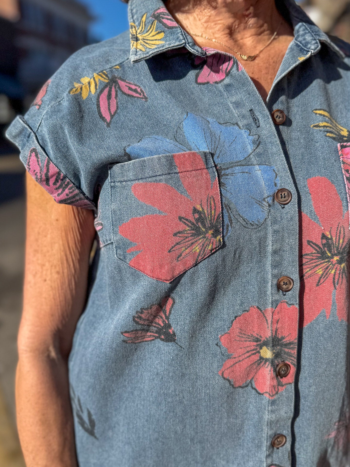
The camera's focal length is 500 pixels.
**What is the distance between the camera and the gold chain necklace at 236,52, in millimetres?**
Roughly 592 mm

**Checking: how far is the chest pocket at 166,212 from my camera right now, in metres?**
Roughly 0.526 m

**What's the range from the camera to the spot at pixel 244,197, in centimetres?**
Roughly 52.7 cm

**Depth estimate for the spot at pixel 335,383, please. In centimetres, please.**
Roughly 58.5 cm

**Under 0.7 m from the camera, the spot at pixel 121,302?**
Yes

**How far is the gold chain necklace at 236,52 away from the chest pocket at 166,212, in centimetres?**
Roughly 22.0 cm

